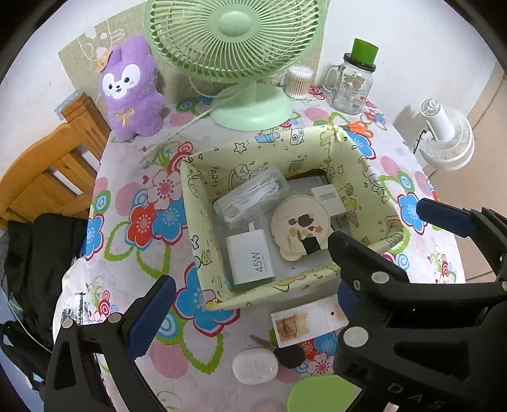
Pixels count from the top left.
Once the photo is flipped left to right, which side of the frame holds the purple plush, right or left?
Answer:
Right
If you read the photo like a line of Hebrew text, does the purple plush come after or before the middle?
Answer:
After
